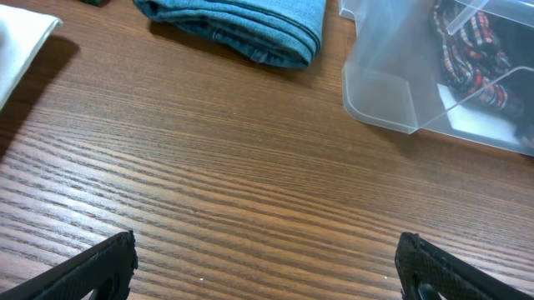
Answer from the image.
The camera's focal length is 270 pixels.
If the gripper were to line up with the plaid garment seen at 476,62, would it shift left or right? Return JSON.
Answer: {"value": "right"}
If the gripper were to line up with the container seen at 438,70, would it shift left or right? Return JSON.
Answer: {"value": "right"}
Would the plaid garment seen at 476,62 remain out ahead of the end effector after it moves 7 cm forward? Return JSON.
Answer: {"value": true}
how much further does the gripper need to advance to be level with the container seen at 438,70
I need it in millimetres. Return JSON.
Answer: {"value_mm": 134}
